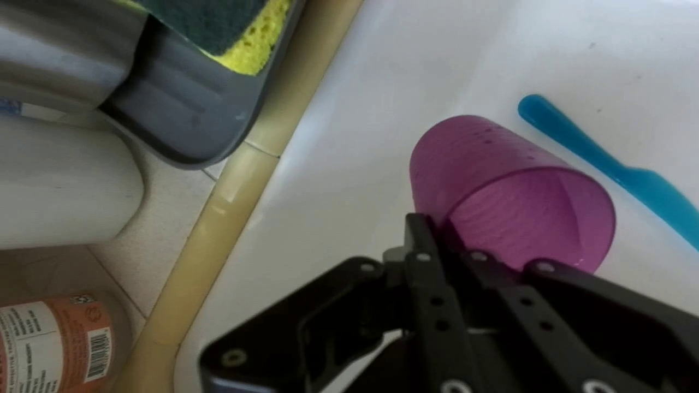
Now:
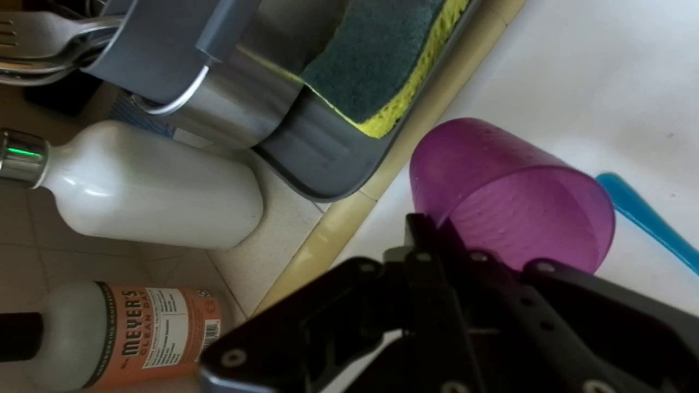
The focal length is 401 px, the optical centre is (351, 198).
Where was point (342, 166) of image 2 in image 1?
[215, 118]
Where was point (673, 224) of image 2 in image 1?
[599, 141]
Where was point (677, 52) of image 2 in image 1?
out of view
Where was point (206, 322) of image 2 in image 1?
[89, 334]
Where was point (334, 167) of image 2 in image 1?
[205, 121]
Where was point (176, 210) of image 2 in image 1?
[6, 204]
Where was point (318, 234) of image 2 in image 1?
[213, 207]
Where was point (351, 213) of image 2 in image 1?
[249, 176]
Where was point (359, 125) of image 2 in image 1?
[220, 58]
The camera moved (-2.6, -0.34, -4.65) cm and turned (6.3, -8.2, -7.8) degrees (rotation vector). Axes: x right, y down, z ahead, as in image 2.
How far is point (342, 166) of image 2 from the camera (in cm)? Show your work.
Same point in image 1: (215, 118)
Lens distortion: small
Without the rotation = (215, 118) rotated by (-6.3, 8.2, 7.8) degrees = (286, 152)
Disparity in x = 286 - 342 = -56 px
Pixels from centre = 286 - 351 = -65 px
Depth = (focal length * move right - pixels from centre * move ahead) / disparity = (401 * (-2.6) - (-65) * (-4.65)) / (-56) = (-1042.6 - 302.25) / (-56) = -1344.85 / (-56) = 24.0 cm
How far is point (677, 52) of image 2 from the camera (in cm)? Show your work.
Same point in image 1: out of view, so can't triangulate
Depth by eye: about 33.9 cm
